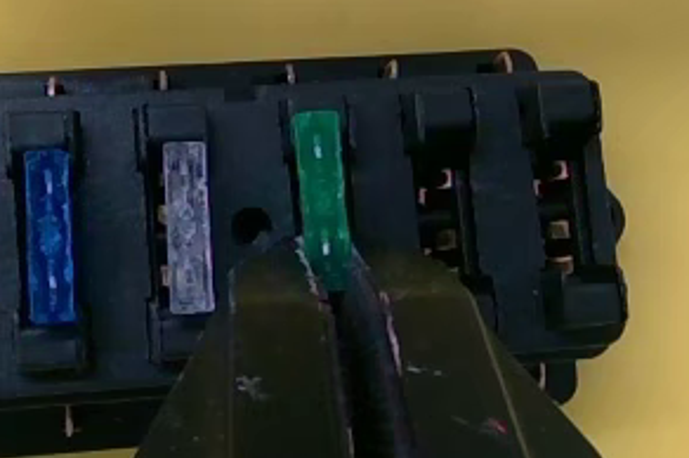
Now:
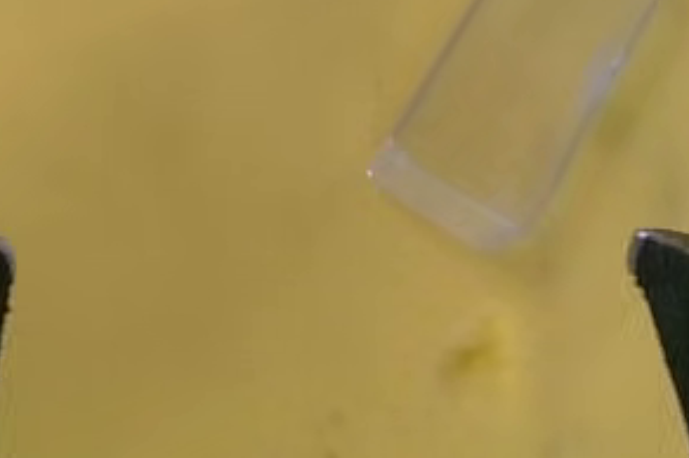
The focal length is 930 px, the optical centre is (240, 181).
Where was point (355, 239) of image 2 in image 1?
out of view
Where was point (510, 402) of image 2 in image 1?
out of view
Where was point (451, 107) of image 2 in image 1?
out of view
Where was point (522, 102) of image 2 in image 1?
out of view
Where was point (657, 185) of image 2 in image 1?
out of view
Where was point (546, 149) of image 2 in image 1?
out of view
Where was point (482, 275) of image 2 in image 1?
out of view
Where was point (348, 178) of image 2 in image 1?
out of view
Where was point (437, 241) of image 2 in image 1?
out of view
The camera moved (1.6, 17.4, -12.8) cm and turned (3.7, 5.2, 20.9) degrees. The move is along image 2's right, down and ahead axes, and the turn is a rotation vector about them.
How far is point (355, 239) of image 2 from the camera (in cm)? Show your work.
Same point in image 1: out of view, so can't triangulate
Estimated depth ≈ 20.9 cm
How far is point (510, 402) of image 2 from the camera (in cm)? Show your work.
Same point in image 1: out of view, so can't triangulate
Estimated depth ≈ 19.9 cm
